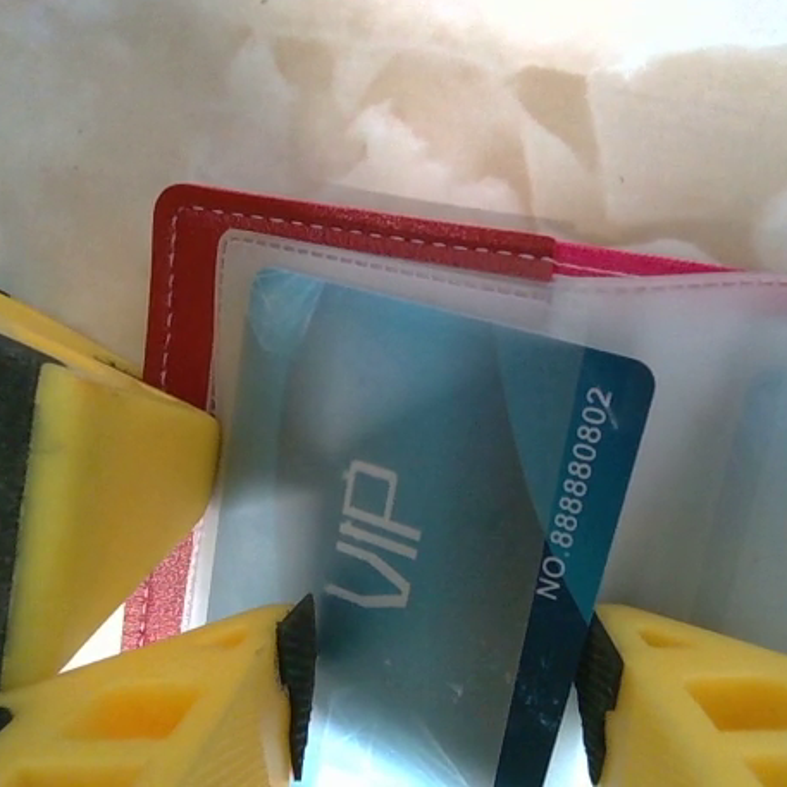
distance, fingertips to the blue VIP card at [429, 460]: 2.5 centimetres
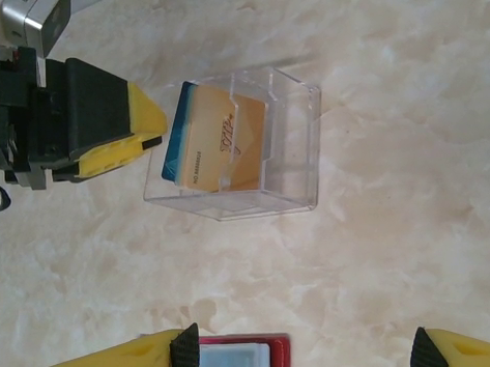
distance, fingertips to the thin blue rectangular credit card at [182, 115]: 25.4 centimetres
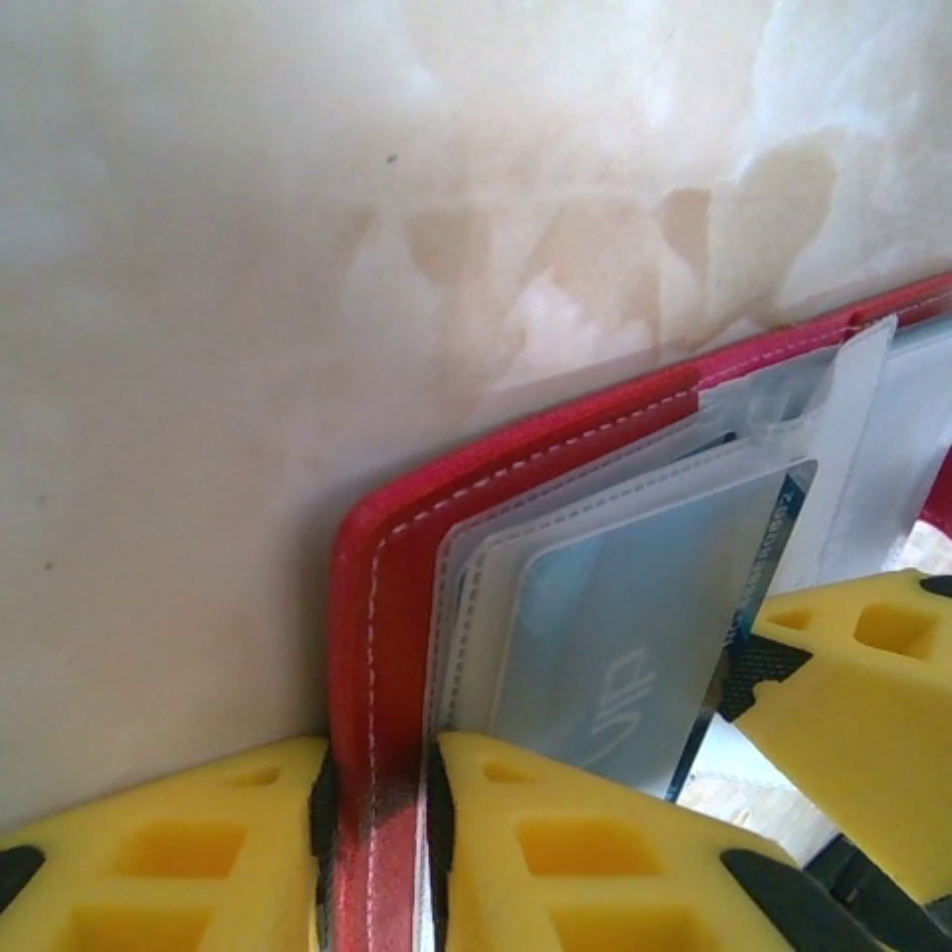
distance, fingertips to the red cover at [391, 536]: 3.5 centimetres
